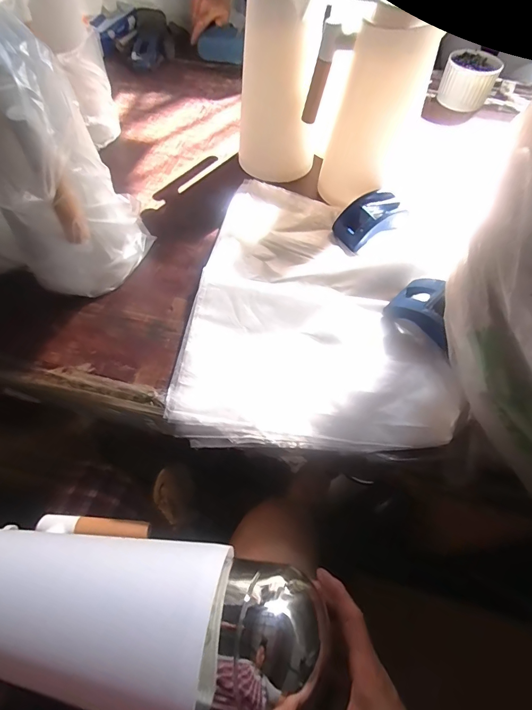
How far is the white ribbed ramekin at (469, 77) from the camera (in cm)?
78.6
